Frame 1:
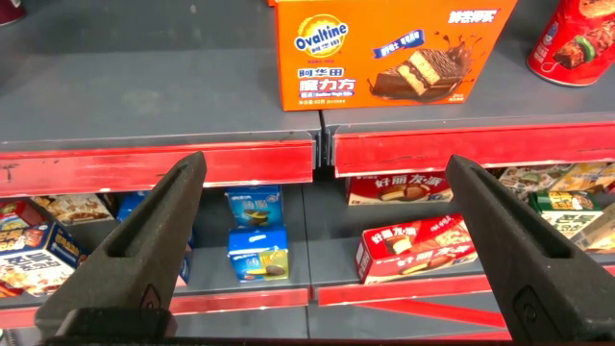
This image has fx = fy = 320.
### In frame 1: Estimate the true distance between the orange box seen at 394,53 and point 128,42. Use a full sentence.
distance from the orange box seen at 394,53 to point 128,42 is roughly 0.306 meters

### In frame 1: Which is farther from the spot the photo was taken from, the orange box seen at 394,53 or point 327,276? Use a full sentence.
Between the orange box seen at 394,53 and point 327,276, the object deeper in the scene is point 327,276.

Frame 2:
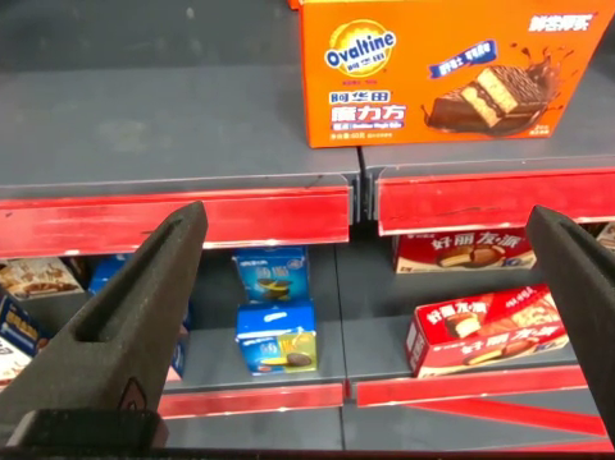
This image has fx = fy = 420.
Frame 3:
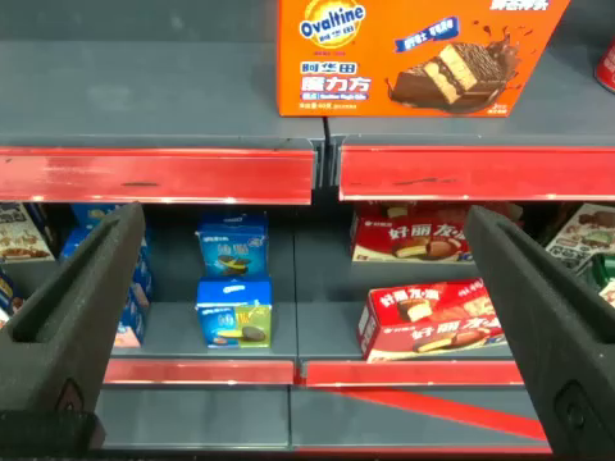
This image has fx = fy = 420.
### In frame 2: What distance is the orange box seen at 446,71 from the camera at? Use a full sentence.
Along the camera's viewing axis, the orange box seen at 446,71 is 0.257 meters out.

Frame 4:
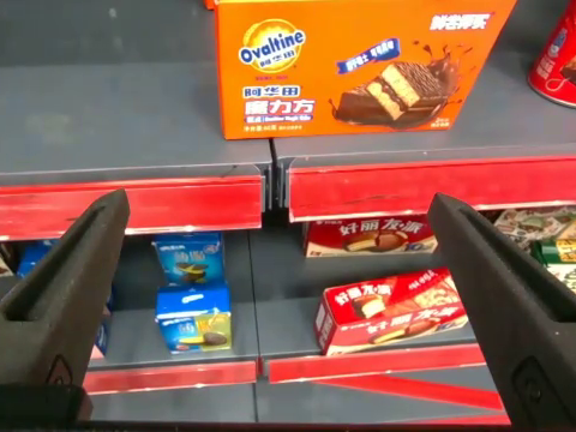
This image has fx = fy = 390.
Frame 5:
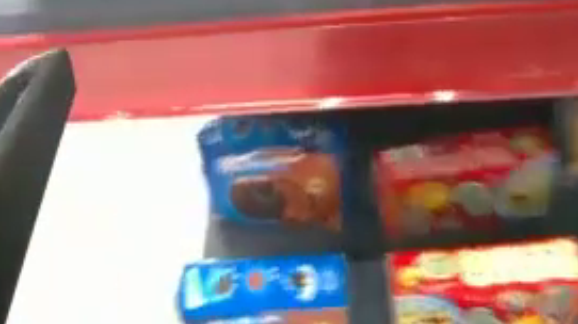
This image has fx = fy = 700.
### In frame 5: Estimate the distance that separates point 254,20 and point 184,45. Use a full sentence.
As the crow flies, point 254,20 to point 184,45 is 0.028 meters.

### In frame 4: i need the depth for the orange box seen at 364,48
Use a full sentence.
The distance from the camera to the orange box seen at 364,48 is 0.257 meters.

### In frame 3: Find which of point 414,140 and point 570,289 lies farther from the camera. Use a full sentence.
Between point 414,140 and point 570,289, the one lying at greater depth is point 414,140.

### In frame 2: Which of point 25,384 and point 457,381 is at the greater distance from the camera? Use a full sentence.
Between point 457,381 and point 25,384, the one that lies farther from the camera is point 457,381.

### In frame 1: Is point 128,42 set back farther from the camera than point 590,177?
Nope

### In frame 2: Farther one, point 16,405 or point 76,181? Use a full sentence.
Given point 16,405 and point 76,181, the farther one from the lens is point 76,181.

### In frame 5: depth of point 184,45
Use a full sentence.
The image puts point 184,45 at a depth of 0.255 meters.

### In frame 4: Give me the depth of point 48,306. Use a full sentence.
From the look of it, point 48,306 is 0.076 meters from the camera.

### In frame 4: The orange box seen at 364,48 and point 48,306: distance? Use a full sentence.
The real-world distance between the orange box seen at 364,48 and point 48,306 is approximately 0.241 meters.

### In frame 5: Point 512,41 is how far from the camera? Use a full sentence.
From where the picture was taken, point 512,41 is about 0.250 meters away.

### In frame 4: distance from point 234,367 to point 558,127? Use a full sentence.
The direct distance between point 234,367 and point 558,127 works out to 0.467 meters.

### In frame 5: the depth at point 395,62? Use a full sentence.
The image puts point 395,62 at a depth of 0.258 meters.

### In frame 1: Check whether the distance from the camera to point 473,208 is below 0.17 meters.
Yep

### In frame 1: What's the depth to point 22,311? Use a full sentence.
The distance from the camera to point 22,311 comes out to 0.538 meters.

